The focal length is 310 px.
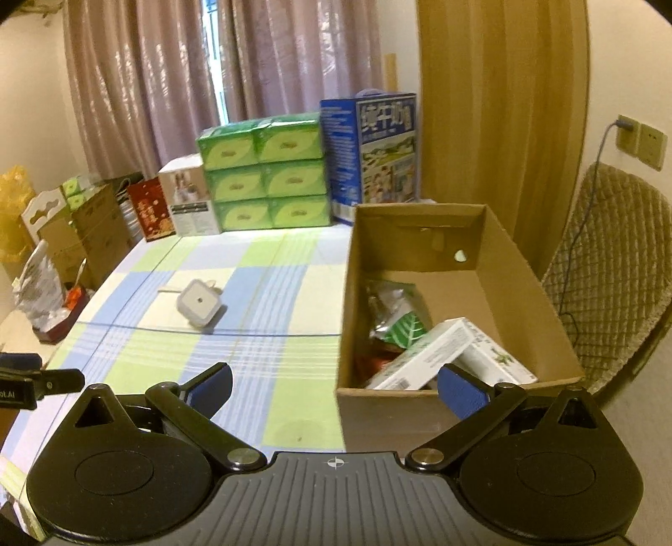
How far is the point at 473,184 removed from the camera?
734mm

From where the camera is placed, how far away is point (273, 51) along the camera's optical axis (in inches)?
45.34

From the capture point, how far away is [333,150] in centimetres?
59.0

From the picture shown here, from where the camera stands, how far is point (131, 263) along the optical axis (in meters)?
0.660

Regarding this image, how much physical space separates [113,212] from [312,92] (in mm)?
1123

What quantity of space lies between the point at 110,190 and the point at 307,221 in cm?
118.8

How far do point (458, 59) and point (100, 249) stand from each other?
148.3 centimetres

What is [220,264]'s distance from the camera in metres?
0.614

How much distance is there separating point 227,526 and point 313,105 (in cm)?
159.2

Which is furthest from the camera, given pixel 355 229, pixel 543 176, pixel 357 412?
pixel 543 176

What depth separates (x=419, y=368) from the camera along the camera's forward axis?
0.261m

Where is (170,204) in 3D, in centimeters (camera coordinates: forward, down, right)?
(67.1, -21.1, -39.8)

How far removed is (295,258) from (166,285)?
27.0 cm

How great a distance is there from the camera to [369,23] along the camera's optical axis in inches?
42.33

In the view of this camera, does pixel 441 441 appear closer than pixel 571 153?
Yes

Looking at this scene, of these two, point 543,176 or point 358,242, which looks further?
point 543,176

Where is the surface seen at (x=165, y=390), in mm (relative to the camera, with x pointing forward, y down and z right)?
(82, 30, -51)

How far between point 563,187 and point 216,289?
0.948 meters

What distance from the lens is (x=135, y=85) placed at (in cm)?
115.6

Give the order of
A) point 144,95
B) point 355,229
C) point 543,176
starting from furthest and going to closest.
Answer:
point 144,95
point 543,176
point 355,229

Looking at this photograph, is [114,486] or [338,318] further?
[338,318]

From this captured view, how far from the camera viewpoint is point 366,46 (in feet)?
3.812

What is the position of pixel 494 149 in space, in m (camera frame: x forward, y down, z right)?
(0.668, -0.360, 0.406)
